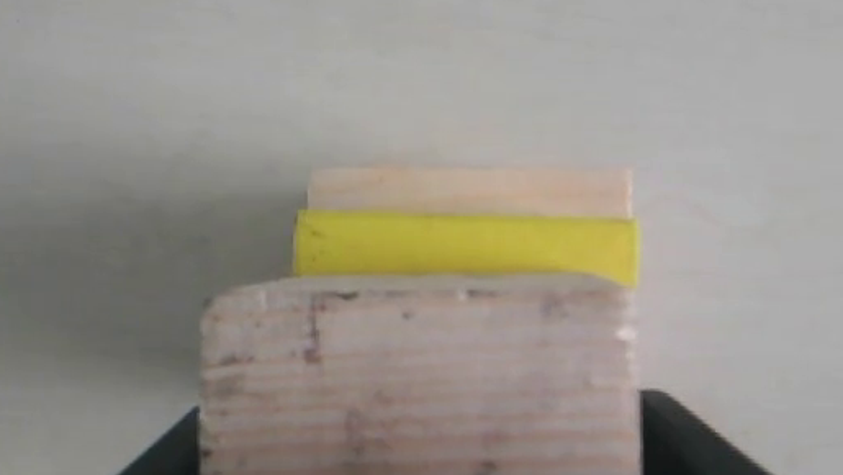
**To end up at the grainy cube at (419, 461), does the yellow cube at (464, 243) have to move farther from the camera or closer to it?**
Closer.

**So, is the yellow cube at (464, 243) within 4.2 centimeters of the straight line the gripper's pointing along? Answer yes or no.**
Yes.

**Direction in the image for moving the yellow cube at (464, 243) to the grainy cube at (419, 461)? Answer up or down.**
Down.

